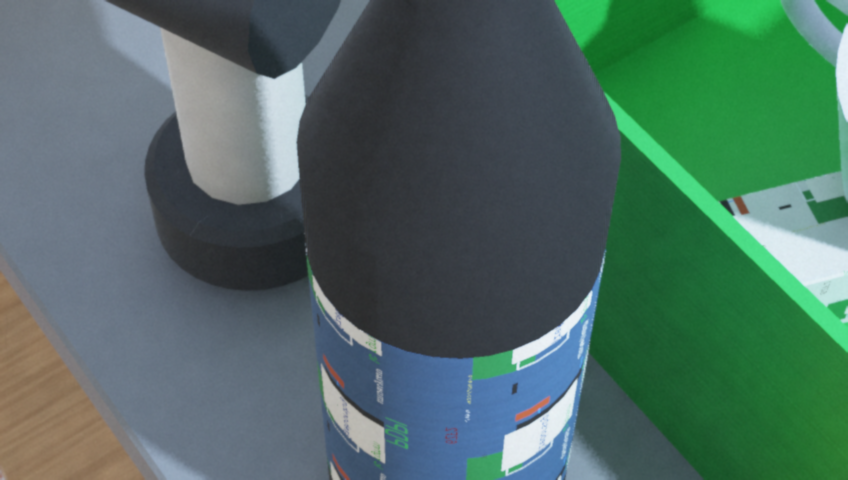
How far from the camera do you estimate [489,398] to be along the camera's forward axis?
15.18 inches

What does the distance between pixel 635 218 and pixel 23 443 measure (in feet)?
2.28

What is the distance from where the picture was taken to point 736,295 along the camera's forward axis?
439 mm

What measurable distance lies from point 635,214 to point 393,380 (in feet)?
0.38

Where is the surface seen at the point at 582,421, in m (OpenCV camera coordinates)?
(0.054, 0.062, 0.529)

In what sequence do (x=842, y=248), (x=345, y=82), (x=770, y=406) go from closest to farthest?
(x=345, y=82), (x=770, y=406), (x=842, y=248)

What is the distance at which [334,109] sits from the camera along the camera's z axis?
13.38 inches

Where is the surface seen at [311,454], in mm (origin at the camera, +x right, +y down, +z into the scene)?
(-38, 72, 521)

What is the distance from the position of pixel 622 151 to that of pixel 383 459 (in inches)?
4.53

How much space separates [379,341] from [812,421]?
14.0cm

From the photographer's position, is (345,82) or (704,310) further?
(704,310)

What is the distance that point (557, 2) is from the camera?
0.56 metres

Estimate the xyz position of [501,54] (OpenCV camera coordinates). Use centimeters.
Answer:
(1.6, -3.8, 31.4)

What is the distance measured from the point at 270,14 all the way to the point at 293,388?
146mm

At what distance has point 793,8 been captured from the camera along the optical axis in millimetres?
516

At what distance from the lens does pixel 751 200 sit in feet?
1.76

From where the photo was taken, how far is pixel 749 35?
629 millimetres

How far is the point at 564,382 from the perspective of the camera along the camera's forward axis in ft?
1.32

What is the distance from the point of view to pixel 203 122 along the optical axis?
506 millimetres

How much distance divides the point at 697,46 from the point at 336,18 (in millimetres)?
148

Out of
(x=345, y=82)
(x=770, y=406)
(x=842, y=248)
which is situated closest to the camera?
(x=345, y=82)

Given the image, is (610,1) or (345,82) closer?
(345,82)
